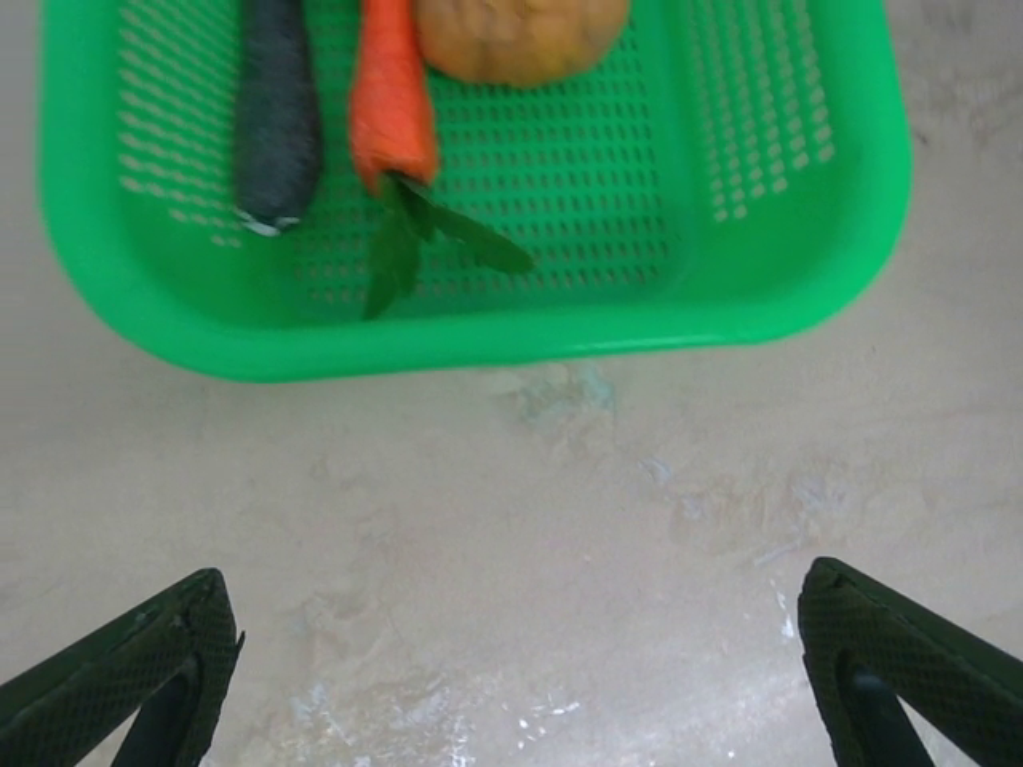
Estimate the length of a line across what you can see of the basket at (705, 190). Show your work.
Physical span ~ 26.3 cm
Opposite edges: (42, 190), (908, 190)
Apparent span = 908 - 42 = 866 px
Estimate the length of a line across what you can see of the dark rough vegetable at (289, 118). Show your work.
Physical span ~ 3.2 cm
Opposite edges: (235, 118), (320, 118)
Apparent span = 320 - 235 = 85 px
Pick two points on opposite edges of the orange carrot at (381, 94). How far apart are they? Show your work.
Physical span ~ 3.1 cm
Opposite edges: (351, 99), (425, 89)
Apparent span = sqrt((425 - 351)**2 + (99 - 89)**2) = 75 px
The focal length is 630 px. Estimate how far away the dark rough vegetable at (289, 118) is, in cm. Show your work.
Distance = focal length * physical span / apparent span = 630 * 3.2 / 85 = 23.7 cm
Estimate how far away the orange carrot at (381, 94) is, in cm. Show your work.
Distance = focal length * physical span / apparent span = 630 * 3.1 / 75 = 26.0 cm
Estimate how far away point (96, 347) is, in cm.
26.2
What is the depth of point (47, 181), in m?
0.18
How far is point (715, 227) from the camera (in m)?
0.28
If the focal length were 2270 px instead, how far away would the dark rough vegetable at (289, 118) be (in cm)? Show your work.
Distance = focal length * physical span / apparent span = 2270 * 3.2 / 85 = 85.5 cm
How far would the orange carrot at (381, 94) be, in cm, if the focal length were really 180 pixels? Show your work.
Distance = focal length * physical span / apparent span = 180 * 3.1 / 75 = 7.4 cm
